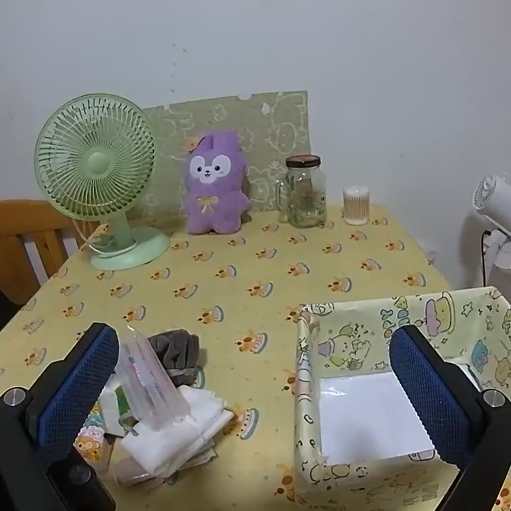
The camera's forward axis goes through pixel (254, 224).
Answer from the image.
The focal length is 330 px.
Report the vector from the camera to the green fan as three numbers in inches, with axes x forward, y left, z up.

(18.0, 9.7, 4.9)

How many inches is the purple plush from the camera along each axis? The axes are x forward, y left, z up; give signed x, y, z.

(26.2, 3.0, 2.5)

